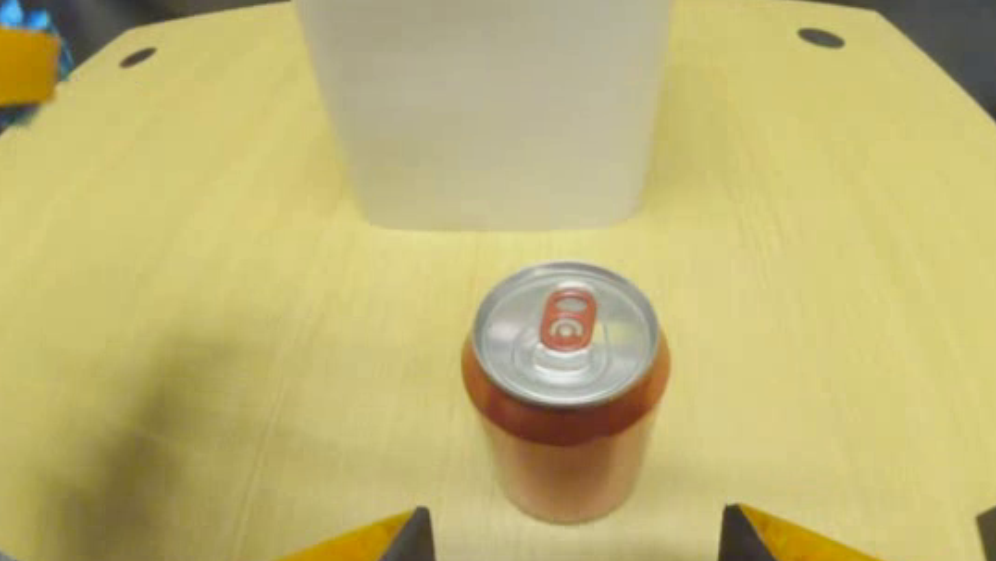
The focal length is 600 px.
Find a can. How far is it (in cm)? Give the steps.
Location: (567, 349)
Opposite edges: (462, 359), (653, 419)
Size in pixels = √((653 − 462)² + (419 − 359)²) = 200 px
Physical size ≈ 5.8 cm
Distance = focal length × physical size ÷ size in pixels = 600 × 5.8 ÷ 200 = 17.4 cm
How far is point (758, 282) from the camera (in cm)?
32.6
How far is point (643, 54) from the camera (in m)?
0.273
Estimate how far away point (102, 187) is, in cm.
37.4
